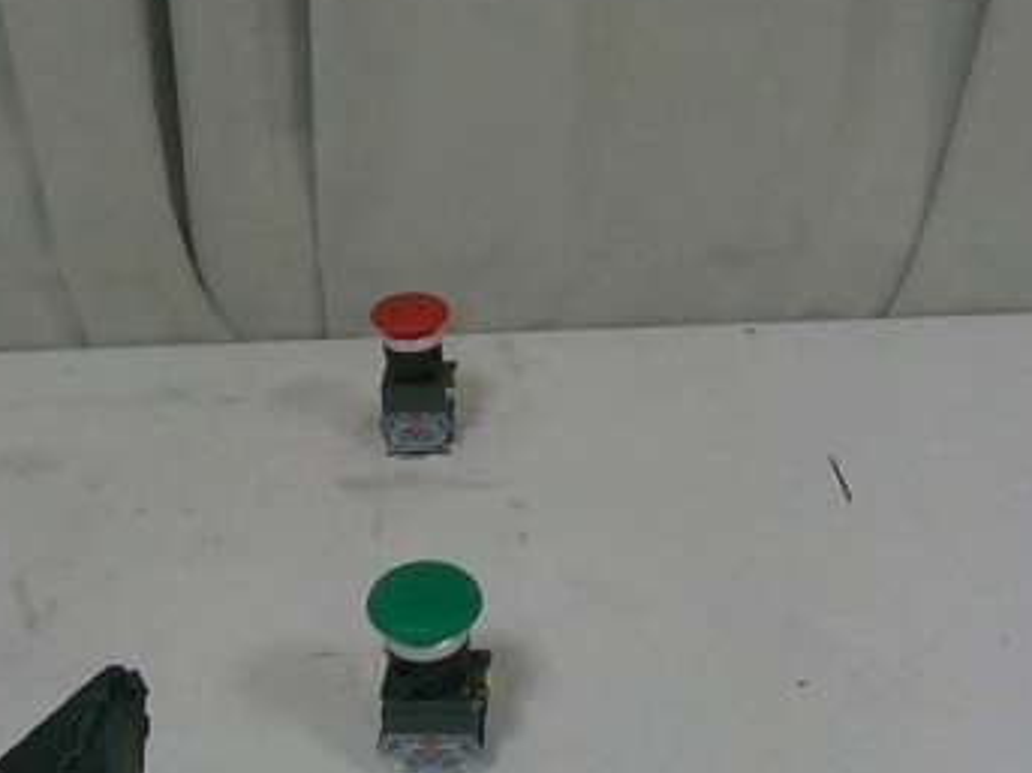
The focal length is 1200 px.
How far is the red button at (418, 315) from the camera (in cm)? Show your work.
Actual size ≈ 3.6 cm
Opposite edges: (371, 315), (446, 315)
Apparent size = 446 − 371 = 75 px
Distance = focal length × actual size ÷ apparent size = 1200 × 3.6 ÷ 75 = 57.6 cm
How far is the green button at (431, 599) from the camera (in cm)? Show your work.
Actual size ≈ 3.7 cm
Opposite edges: (375, 623), (475, 581)
Apparent size = √((475 − 375)² + (623 − 581)²) = 108 px
Distance = focal length × actual size ÷ apparent size = 1200 × 3.7 ÷ 108 = 41.1 cm
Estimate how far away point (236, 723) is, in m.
0.456
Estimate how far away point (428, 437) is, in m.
0.599
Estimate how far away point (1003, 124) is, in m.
0.631
